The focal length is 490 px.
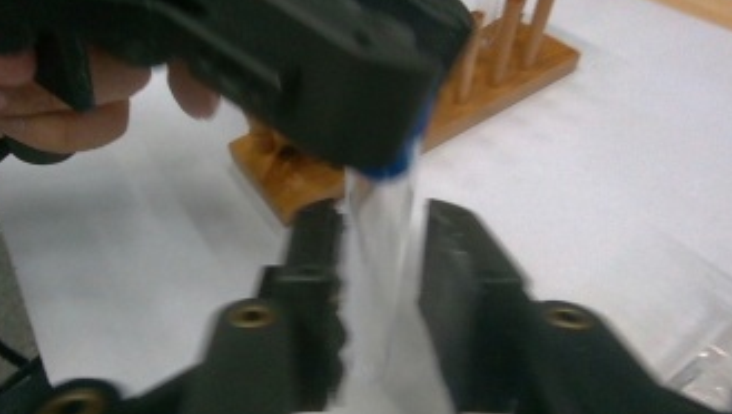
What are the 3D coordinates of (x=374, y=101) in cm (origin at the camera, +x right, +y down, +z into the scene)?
(0.1, -1.5, 7.1)

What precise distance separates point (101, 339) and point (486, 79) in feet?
0.885

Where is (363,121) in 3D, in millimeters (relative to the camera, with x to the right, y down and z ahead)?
(0, -13, 74)

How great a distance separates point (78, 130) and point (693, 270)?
273 mm

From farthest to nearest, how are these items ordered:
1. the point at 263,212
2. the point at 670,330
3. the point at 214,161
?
1. the point at 214,161
2. the point at 263,212
3. the point at 670,330

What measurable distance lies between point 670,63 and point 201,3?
38.1 centimetres

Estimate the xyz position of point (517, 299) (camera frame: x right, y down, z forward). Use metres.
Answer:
(0.023, 0.014, 0.077)

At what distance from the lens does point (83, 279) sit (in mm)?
241

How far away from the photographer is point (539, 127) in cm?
31.6

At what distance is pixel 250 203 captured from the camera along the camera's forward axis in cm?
27.6

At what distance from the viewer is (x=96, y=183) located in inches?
11.28

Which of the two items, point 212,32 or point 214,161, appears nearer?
point 212,32

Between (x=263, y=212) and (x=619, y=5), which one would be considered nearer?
(x=263, y=212)

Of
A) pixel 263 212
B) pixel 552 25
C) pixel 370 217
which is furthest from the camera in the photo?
pixel 552 25

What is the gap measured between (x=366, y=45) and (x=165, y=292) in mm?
205

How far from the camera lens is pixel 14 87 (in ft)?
0.386

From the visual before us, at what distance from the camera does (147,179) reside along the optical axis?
0.950 ft

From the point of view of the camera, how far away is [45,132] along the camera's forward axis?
0.135 metres

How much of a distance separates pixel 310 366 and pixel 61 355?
0.196 m

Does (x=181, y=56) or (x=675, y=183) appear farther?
(x=675, y=183)

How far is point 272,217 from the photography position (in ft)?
0.883

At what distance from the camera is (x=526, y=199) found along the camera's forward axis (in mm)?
277
